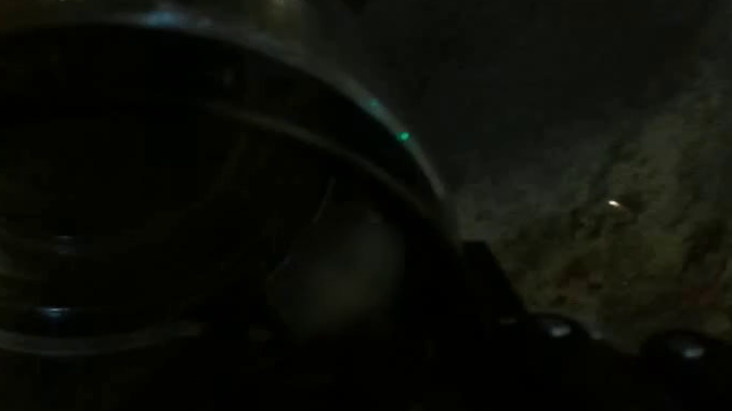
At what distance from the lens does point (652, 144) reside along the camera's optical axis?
349mm

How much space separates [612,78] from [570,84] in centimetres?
1.8

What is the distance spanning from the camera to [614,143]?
34.4cm

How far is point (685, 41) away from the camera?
328 millimetres

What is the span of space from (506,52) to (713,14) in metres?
0.085

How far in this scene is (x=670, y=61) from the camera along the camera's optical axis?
13.03 inches

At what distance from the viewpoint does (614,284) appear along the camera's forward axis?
38.5cm

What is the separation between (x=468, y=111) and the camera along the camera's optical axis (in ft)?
1.038

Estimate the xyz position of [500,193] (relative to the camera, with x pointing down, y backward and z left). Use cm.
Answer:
(-0.5, -34.0, -5.6)

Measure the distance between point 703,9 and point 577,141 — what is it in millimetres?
68

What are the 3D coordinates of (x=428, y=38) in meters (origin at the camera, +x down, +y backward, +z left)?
(-0.062, -0.296, -0.022)

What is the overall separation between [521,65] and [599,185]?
0.072m

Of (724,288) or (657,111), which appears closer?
(657,111)

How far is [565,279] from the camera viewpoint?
374mm

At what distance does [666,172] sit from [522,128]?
0.252 ft

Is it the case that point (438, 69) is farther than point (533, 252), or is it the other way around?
point (533, 252)

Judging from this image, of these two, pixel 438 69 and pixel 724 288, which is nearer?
pixel 438 69

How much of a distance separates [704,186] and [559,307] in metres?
0.083

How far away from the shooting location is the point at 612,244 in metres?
0.372

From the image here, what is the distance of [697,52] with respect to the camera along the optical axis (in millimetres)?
332

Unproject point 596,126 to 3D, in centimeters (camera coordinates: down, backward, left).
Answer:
(-3.3, -33.7, -9.3)
